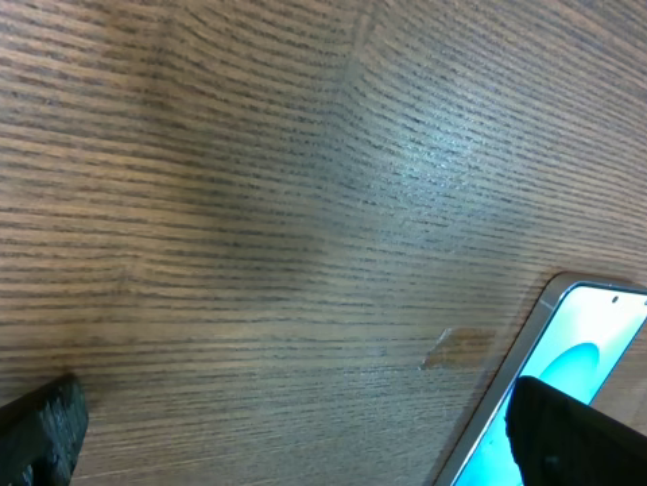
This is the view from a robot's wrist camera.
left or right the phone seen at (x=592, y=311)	right
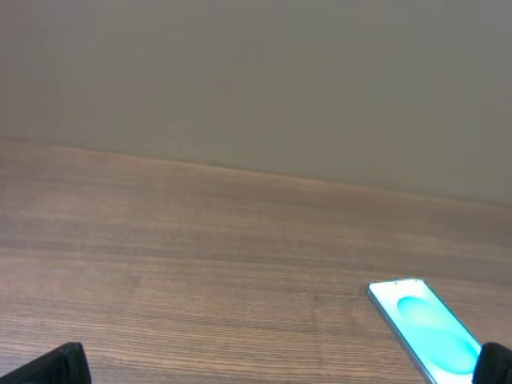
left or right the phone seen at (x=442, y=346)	right
